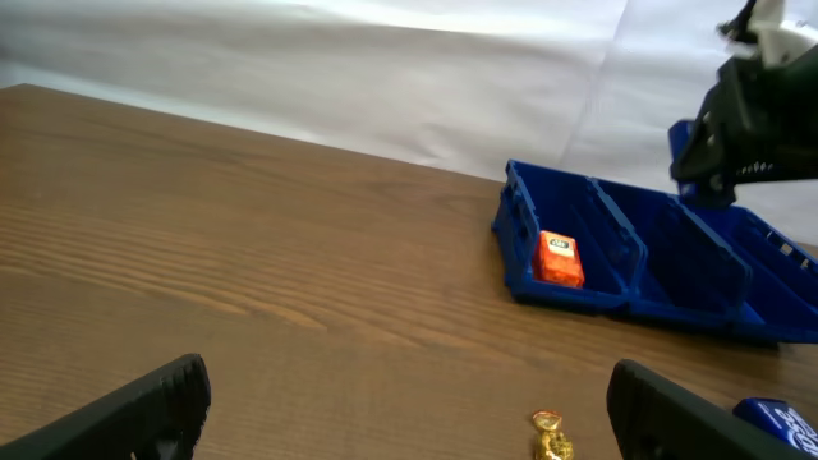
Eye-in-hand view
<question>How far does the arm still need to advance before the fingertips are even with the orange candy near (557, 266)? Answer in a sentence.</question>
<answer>The orange candy near (557, 266) lies ahead of the gripper tips, along the gripper axis, by 26.0 centimetres.</answer>
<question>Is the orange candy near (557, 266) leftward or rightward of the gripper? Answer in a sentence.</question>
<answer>With respect to the fingers, the orange candy near (557, 266) is located on the right.</answer>
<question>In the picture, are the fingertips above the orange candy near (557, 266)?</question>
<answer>No.</answer>
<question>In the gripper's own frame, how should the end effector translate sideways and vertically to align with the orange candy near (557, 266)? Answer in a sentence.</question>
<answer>The gripper should go 12.7 centimetres to the right and 12.2 centimetres down.</answer>
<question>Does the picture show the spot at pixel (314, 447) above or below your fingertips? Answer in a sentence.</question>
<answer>The spot at pixel (314, 447) appears below the fingertips in the picture.</answer>
